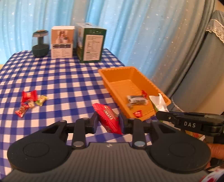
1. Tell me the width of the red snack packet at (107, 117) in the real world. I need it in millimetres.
It measures about 25 mm.
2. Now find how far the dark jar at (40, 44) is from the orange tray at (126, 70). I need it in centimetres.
Straight line: 53.5 cm.
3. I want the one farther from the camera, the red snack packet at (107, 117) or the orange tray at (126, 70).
The orange tray sits farther back.
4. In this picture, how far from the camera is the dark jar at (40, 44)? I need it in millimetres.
It's about 503 mm away.
